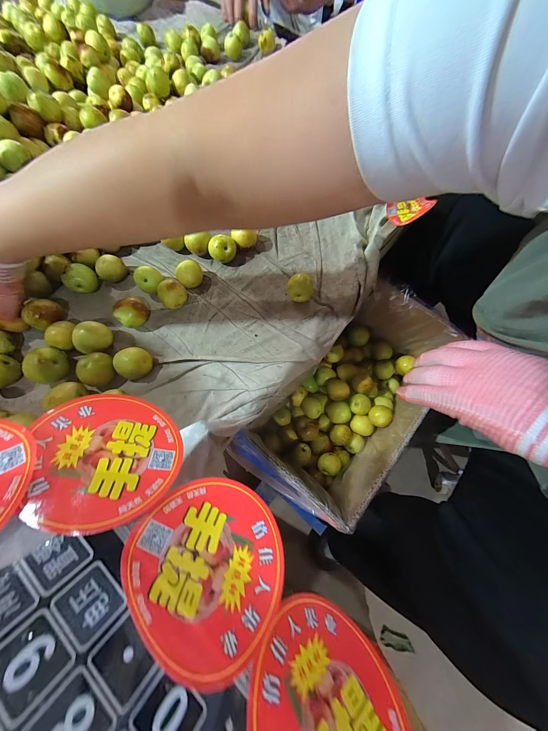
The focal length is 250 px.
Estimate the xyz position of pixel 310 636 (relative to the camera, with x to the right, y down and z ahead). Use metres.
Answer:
(0.018, 0.133, 0.124)

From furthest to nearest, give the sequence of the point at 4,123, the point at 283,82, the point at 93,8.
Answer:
1. the point at 93,8
2. the point at 4,123
3. the point at 283,82

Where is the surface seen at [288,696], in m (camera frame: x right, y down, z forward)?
(0.006, 0.135, 0.103)

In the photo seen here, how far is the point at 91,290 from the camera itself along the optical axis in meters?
0.371

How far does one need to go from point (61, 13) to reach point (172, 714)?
1193 mm

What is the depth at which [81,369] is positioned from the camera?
0.298 m

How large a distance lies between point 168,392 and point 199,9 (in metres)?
0.979

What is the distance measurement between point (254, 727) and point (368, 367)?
50.4 cm

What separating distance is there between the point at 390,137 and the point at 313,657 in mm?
270

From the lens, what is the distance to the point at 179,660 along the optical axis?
9.2cm

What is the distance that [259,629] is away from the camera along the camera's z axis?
11.4 cm

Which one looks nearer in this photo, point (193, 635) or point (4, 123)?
point (193, 635)

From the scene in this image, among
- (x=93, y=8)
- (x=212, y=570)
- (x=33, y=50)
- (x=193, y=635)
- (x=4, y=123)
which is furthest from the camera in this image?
(x=93, y=8)

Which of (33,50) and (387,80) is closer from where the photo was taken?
(387,80)

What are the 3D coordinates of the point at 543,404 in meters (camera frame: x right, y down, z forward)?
(0.181, 0.026, 0.169)

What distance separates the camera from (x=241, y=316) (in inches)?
14.50

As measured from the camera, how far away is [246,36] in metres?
0.573

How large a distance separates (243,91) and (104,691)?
0.958ft

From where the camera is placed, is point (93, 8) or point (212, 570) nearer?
point (212, 570)

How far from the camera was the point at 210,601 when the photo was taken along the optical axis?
0.113m

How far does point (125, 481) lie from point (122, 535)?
0.025 m

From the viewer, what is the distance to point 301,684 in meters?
0.108

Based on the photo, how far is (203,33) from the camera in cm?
55.9
